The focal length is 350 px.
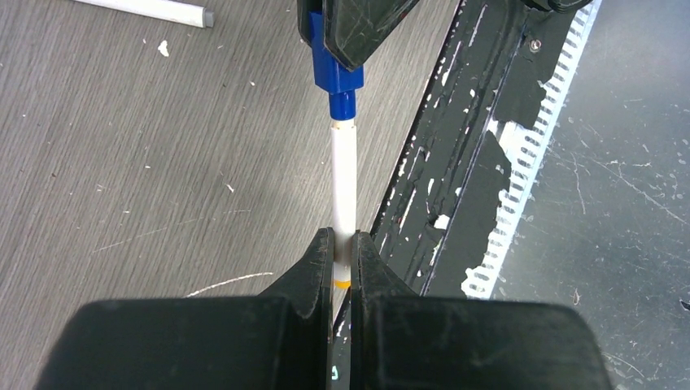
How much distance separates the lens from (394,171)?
0.29 m

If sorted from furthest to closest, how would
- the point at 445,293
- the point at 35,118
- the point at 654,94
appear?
the point at 654,94, the point at 445,293, the point at 35,118

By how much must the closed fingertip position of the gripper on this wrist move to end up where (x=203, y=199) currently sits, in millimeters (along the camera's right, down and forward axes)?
(-100, -16, 106)

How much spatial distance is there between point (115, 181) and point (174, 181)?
0.04m

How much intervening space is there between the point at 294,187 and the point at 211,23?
129 millimetres

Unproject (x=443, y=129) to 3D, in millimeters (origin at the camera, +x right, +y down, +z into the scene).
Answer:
(83, -57, 298)

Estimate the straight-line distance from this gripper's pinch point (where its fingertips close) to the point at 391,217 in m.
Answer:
0.15

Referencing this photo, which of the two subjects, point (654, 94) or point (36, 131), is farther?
point (654, 94)

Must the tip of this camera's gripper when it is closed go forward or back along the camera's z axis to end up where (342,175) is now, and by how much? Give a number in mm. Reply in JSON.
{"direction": "back", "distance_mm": 21}

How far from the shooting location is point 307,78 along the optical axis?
26.7cm

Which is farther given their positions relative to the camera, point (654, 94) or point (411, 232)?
point (654, 94)

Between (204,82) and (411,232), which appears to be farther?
(411,232)

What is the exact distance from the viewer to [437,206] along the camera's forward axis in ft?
0.99

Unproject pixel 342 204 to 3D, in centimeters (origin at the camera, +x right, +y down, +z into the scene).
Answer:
(-0.1, 0.3, 13.4)

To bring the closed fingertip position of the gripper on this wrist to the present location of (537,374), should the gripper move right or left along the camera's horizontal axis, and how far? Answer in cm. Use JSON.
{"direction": "right", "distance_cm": 1.9}

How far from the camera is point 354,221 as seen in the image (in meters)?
0.14

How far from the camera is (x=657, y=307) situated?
0.37 metres

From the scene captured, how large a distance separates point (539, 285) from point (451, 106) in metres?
0.19

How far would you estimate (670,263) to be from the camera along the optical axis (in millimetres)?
372

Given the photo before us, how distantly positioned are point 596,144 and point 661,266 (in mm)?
158

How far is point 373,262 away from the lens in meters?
0.10

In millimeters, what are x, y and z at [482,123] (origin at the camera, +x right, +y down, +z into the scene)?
(120, -64, 306)

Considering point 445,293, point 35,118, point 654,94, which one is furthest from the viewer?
point 654,94

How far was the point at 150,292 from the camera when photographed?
25.1 cm

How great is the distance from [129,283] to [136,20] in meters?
0.18

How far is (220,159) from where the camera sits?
10.07 inches

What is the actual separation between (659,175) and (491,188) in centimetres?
20.1
